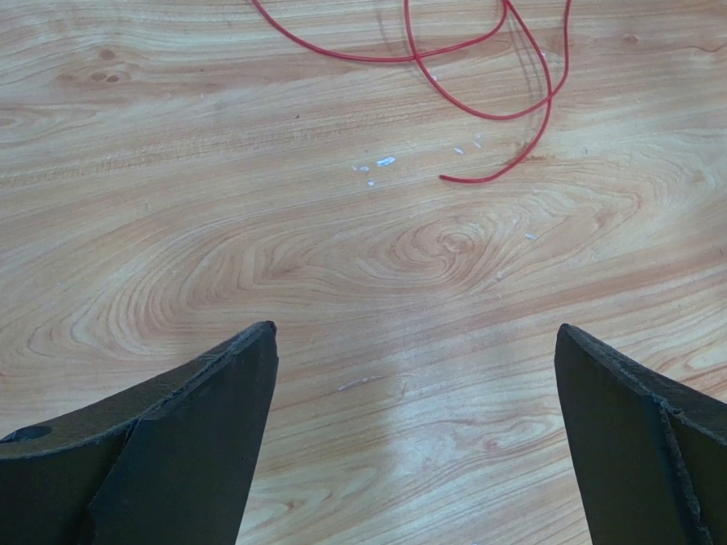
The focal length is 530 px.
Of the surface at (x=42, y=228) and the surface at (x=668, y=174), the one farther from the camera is the surface at (x=668, y=174).
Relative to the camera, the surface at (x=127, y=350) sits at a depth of 21.1 cm.
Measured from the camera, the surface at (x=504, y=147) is 26.4 cm away.
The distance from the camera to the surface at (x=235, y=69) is 24.5 cm.
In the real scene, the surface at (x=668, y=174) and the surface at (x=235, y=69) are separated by 23.4 cm, point to point.
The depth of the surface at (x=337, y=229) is 23.8 cm.
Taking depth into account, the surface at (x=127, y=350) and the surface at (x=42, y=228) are 5.7 cm apart.
